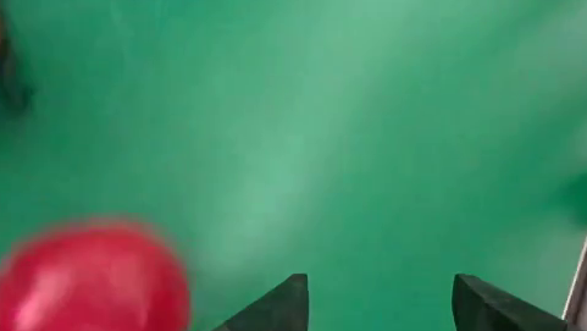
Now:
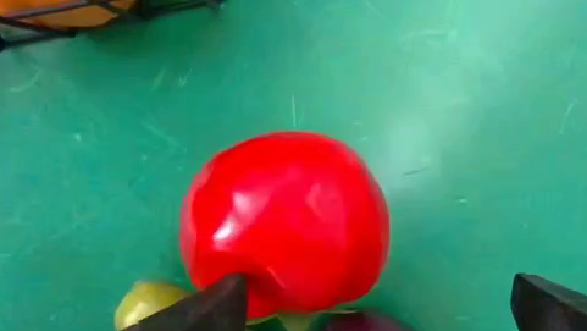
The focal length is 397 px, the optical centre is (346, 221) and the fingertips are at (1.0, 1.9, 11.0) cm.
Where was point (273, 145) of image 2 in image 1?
[77, 240]
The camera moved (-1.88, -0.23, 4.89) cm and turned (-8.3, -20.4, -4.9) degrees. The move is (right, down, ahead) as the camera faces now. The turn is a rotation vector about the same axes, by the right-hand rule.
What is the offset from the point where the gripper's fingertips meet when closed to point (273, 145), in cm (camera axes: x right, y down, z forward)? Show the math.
In image 1: (77, 240)
Lens distortion: small, but the point shifts too little to triangulate reliably
Depth: about 12.0 cm
Right of the camera = (x - centre x) * depth / focal length = (273 - 346) * 12.0 / 397 = -2.2 cm
Down from the camera = (y - centre y) * depth / focal length = (145 - 221) * 12.0 / 397 = -2.3 cm
Offset = (right, down, depth) - fingertips = (-2.2, -2.3, 12.0) - (1.0, 1.9, 11.0) = (-3.2, -4.2, 1.0) cm
Would the fingertips close on that exact spot? no
